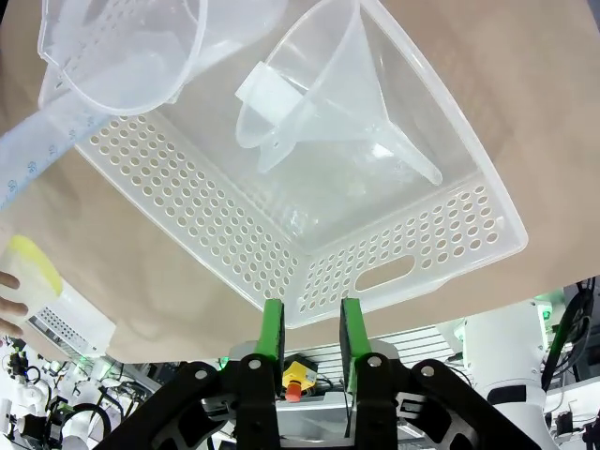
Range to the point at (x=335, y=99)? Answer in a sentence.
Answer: The point at (x=335, y=99) has a depth from the camera of 22.7cm.
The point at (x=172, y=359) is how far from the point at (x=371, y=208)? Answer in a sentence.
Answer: The point at (x=371, y=208) and the point at (x=172, y=359) sit about 61.4cm from each other.
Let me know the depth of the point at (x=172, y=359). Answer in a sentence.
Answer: Relative to the camera, the point at (x=172, y=359) sits at a depth of 68.2cm.
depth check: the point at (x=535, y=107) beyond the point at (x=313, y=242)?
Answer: no
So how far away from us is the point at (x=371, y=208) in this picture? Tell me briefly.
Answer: The point at (x=371, y=208) lies at roughly 28.0cm from the camera.
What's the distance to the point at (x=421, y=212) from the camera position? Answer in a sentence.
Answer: The camera's distance to the point at (x=421, y=212) comes out to 26.0cm.
